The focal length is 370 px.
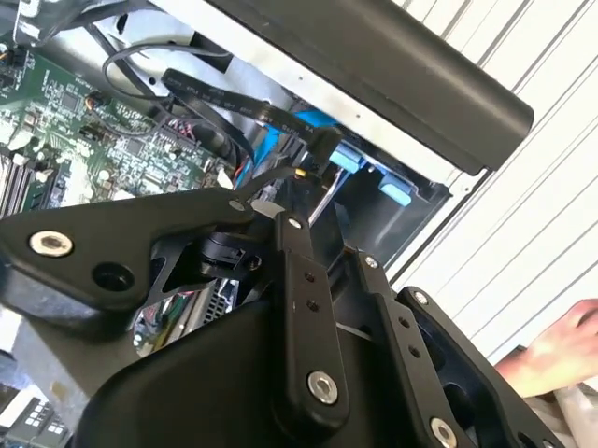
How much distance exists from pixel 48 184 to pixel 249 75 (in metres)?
0.23

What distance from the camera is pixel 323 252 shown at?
0.453 ft

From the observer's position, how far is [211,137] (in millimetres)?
317

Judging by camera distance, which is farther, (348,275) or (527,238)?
(527,238)

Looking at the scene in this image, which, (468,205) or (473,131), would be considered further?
(468,205)

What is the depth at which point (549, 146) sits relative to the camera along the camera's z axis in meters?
0.32

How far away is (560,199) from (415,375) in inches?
13.84

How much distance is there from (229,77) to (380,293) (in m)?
0.16

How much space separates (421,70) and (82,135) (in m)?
0.29

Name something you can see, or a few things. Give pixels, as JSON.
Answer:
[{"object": "black wire", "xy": [225, 99]}]

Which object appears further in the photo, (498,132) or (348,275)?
(498,132)

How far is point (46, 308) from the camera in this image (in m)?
0.06

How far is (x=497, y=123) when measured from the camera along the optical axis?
0.16 metres

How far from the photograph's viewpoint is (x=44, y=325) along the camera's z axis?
0.212 feet

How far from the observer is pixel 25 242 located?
0.07m

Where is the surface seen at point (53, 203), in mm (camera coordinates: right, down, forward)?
(-228, -18, 342)

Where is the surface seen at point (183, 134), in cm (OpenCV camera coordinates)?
(-9.5, -7.3, 30.7)

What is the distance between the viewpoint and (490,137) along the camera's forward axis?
0.16m
